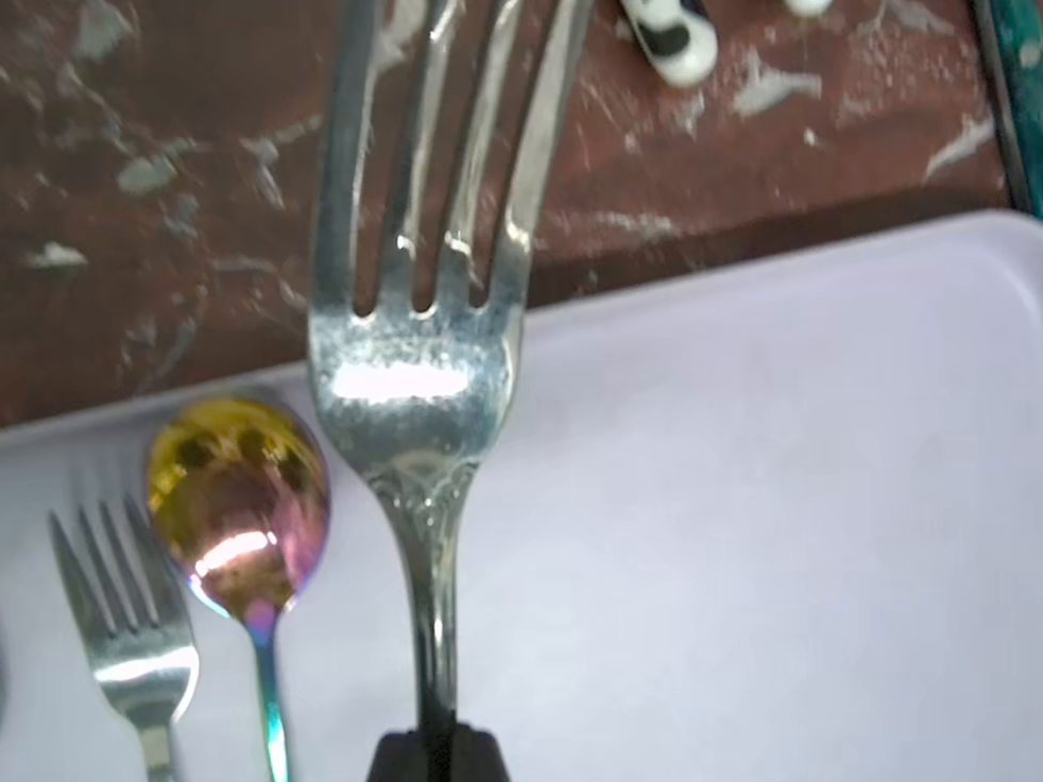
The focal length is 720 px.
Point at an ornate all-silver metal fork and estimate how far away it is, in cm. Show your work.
Position in the image: (416, 373)
Endpoints: (309, 337), (517, 371)
Size in pixels = √((517 − 309)² + (371 − 337)²) = 211 px
Actual size ≈ 2.6 cm
Depth = focal length × actual size / size in pixels = 720 × 2.6 / 211 = 8.9 cm
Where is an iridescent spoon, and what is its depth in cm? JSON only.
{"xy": [239, 475], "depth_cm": 14.8}
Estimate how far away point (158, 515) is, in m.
0.151
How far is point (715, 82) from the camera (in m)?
0.183
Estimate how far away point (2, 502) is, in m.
0.162
